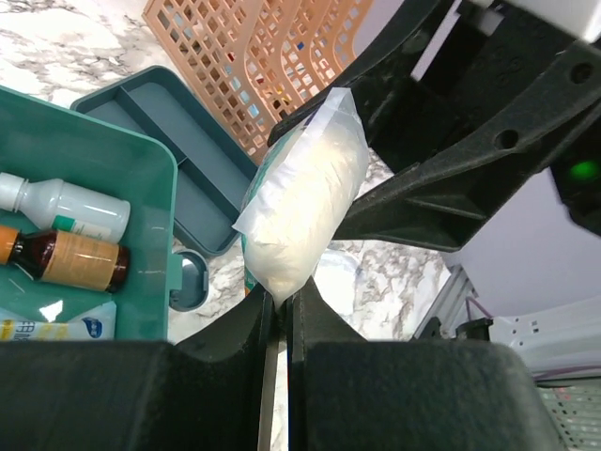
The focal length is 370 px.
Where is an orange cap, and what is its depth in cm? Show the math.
Location: (9, 234)
Opposite edges: (9, 227), (9, 257)
Span in pixels = 257 - 227 = 30 px
Physical span: about 2.3 cm
Distance = focal length * physical span / span in pixels = 370 * 2.3 / 30 = 28.4 cm
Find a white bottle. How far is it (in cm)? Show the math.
Location: (54, 204)
Opposite edges: (58, 229), (67, 182)
Span in pixels = sqrt((67 - 58)^2 + (229 - 182)^2) = 48 px
Physical span: about 4.1 cm
Distance = focal length * physical span / span in pixels = 370 * 4.1 / 48 = 31.6 cm
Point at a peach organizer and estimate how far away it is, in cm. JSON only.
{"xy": [254, 58], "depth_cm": 52.9}
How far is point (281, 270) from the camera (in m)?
0.100
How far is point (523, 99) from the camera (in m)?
0.146
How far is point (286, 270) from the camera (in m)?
0.101
